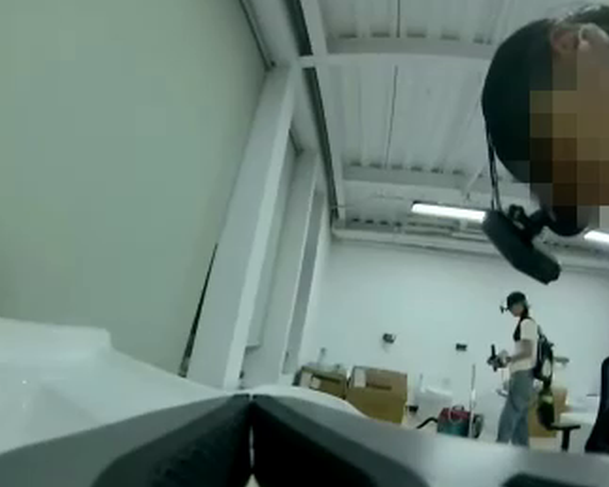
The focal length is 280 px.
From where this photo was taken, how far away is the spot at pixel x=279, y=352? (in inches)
83.4 in
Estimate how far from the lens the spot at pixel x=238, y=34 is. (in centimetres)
128.2 cm
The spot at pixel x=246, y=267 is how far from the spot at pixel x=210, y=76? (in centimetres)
89.1 cm
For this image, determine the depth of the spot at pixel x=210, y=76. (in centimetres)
109.6 cm
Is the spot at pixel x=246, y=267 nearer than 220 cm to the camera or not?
Yes
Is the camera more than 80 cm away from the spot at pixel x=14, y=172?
No
